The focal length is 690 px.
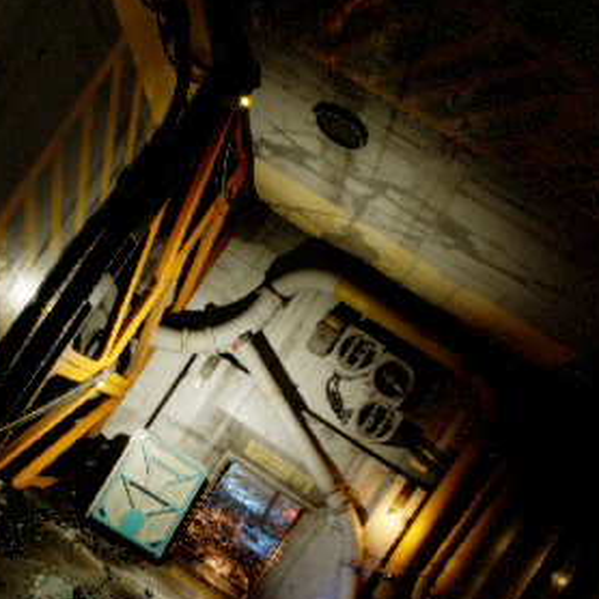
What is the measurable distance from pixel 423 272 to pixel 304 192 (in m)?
2.52

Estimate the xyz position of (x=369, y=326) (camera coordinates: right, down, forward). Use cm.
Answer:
(133, 62, 1420)

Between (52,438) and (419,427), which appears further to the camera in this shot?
(419,427)

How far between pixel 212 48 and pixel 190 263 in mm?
6402

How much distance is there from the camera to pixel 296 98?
9893 mm

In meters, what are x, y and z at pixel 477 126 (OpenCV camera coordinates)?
(1.84, -1.79, 8.12)

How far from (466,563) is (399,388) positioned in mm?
3402

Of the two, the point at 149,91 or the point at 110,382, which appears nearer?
the point at 149,91

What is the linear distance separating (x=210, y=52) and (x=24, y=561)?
6.71 metres

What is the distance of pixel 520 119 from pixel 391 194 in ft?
10.9

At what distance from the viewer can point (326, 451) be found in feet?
43.6

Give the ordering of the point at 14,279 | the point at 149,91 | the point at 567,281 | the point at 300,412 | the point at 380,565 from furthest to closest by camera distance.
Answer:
the point at 300,412 → the point at 380,565 → the point at 567,281 → the point at 149,91 → the point at 14,279

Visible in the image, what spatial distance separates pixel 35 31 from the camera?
17.4ft

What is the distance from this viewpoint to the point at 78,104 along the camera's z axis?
6.37 m

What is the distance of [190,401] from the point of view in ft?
43.6

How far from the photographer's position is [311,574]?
42.0ft

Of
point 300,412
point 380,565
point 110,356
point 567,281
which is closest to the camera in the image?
point 567,281

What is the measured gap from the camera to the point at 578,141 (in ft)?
24.3

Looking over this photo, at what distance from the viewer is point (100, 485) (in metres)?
13.1

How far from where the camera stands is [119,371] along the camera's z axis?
543 inches

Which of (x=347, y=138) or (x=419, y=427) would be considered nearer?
(x=347, y=138)

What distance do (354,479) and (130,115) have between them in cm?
839

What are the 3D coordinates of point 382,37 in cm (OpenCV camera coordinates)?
(78, -260, 773)
